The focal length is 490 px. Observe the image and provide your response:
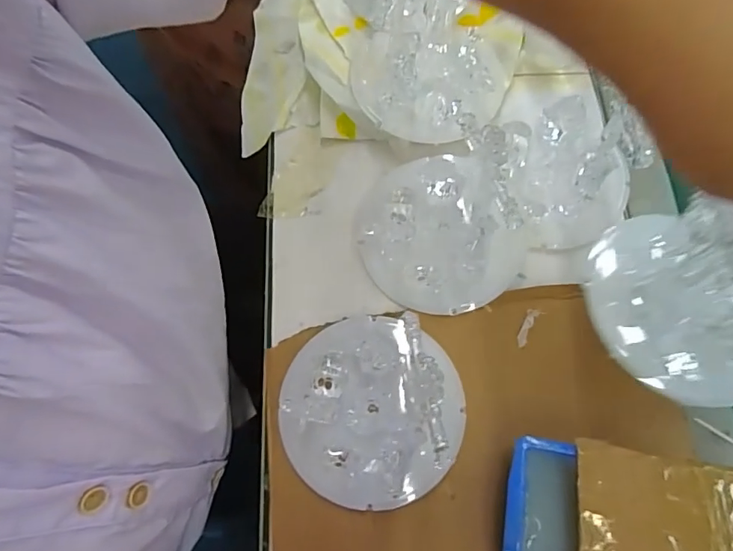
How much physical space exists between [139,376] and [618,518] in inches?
10.65

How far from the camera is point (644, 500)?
27.4 centimetres

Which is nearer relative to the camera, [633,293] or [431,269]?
[633,293]

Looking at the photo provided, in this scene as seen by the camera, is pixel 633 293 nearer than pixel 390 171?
Yes

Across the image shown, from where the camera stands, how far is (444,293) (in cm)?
37.3

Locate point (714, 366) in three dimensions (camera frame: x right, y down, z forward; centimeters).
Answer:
(20.9, 5.5, 29.3)

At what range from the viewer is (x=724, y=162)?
0.172m

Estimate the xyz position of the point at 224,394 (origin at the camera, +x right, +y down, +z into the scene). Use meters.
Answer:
(-0.097, 0.081, 0.333)

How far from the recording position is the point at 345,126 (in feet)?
1.396

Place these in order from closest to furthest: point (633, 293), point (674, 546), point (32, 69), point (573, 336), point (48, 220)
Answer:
point (32, 69), point (48, 220), point (674, 546), point (633, 293), point (573, 336)

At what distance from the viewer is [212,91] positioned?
81.9cm

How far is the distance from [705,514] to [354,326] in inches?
9.34

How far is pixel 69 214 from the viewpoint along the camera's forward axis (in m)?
0.202

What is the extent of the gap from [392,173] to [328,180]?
55 mm

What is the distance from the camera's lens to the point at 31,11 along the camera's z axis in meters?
0.160

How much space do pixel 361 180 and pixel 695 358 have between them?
270 millimetres

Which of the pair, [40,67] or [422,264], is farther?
[422,264]

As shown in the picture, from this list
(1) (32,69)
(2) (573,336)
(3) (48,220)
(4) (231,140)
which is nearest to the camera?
(1) (32,69)

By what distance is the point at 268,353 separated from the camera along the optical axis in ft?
1.227

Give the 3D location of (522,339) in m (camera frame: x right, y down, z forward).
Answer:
(0.117, 0.048, 0.367)

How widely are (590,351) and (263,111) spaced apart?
1.133 feet

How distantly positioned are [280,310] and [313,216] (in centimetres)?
8.4

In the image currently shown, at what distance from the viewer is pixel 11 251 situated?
0.186 metres
